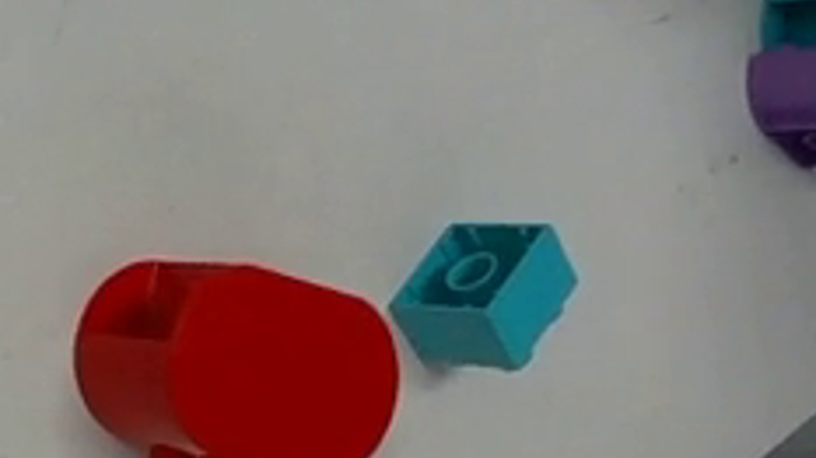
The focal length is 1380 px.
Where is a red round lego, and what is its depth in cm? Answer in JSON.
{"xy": [239, 365], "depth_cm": 26.7}
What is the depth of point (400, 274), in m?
0.34
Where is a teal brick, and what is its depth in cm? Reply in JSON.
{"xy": [478, 295], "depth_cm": 32.9}
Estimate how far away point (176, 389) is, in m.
0.26
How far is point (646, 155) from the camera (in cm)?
40.9
